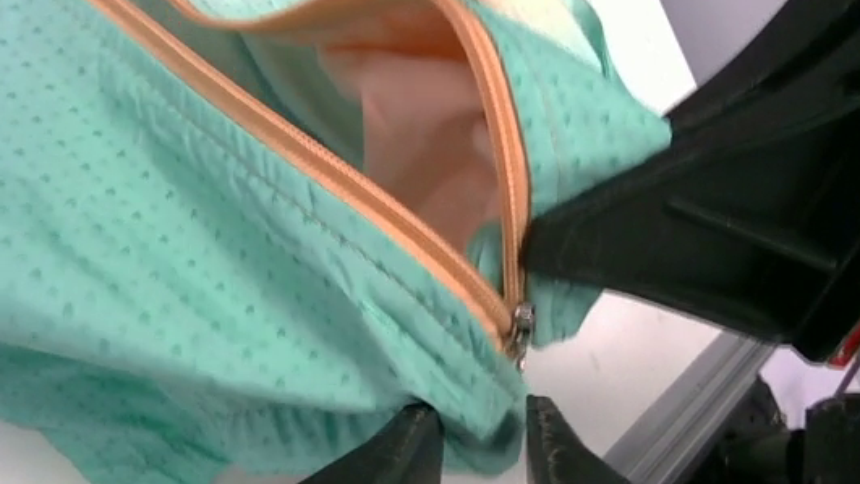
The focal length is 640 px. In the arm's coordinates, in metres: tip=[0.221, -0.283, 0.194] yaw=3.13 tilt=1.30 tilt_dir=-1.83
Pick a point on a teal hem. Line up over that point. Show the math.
Teal hem: at (195, 269)
Going straight down, the gripper lands at: (481, 409)
Offset right in the image ≈ -0.057 m
Offset up in the image ≈ 0.031 m
Image right, in the arm's axes = (cos(yaw), sin(yaw)) = (cos(3.13), sin(3.13)) = (-1.000, 0.012)
Image up, in the arm's axes = (-sin(yaw), cos(yaw)) = (-0.012, -1.000)
Move = offset right × image right + offset up × image up = -0.057 × (-1.000, 0.012) + 0.031 × (-0.012, -1.000) = (0.057, -0.032) m
Target = tip + move = (0.221, -0.283) + (0.057, -0.032) = (0.278, -0.315) m
Length of the move = √(0.057² + (-0.032)²) = 0.065 m
Lined up before moving (within 0.02 m)? 0.065 ≥ 0.02, so no
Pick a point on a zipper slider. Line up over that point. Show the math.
Zipper slider: at (520, 329)
Going straight down, the gripper lands at: (481, 409)
Offset right in the image ≈ 0.007 m
Offset up in the image ≈ 0.019 m
Image right, in the arm's axes = (cos(yaw), sin(yaw)) = (cos(3.13), sin(3.13)) = (-1.000, 0.012)
Image up, in the arm's axes = (-sin(yaw), cos(yaw)) = (-0.012, -1.000)
Move = offset right × image right + offset up × image up = 0.007 × (-1.000, 0.012) + 0.019 × (-0.012, -1.000) = (-0.007, -0.019) m
Target = tip + move = (0.221, -0.283) + (-0.007, -0.019) = (0.214, -0.302) m
Length of the move = √((-0.007)² + (-0.019)²) = 0.02025 m
Lined up before moving (within 0.02 m)? 0.02025 ≥ 0.02, so no
